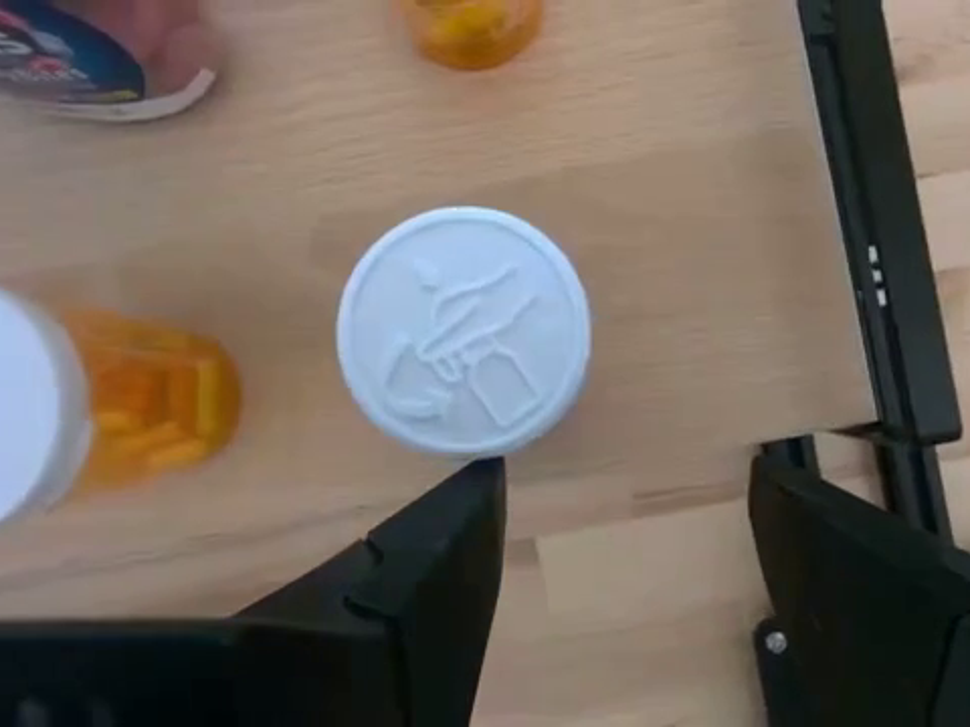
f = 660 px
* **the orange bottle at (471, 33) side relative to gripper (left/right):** left
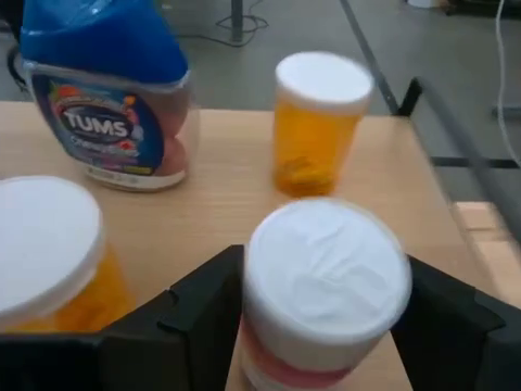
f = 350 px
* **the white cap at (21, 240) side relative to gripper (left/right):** left
